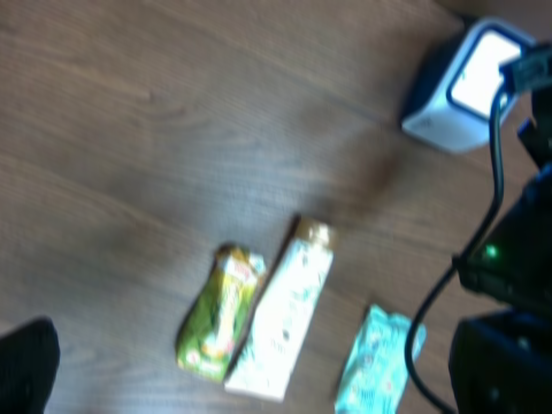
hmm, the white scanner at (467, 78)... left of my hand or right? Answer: right
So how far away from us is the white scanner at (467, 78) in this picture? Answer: 39.1 centimeters
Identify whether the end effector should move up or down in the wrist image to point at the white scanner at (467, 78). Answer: up
